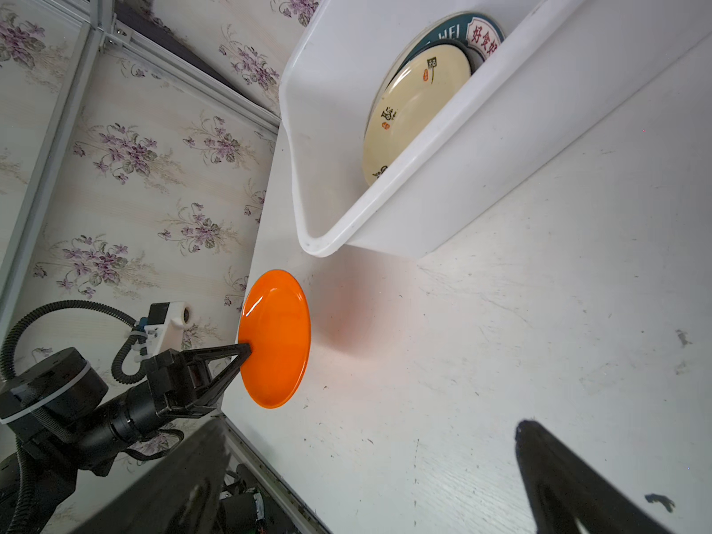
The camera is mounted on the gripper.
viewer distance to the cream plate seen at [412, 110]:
13.6 inches
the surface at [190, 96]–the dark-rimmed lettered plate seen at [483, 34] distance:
28.4 inches
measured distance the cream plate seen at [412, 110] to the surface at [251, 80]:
23.2 inches
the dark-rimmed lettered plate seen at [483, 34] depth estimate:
10.8 inches
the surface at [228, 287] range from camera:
31.3 inches
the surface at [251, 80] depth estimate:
29.9 inches
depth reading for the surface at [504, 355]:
10.4 inches
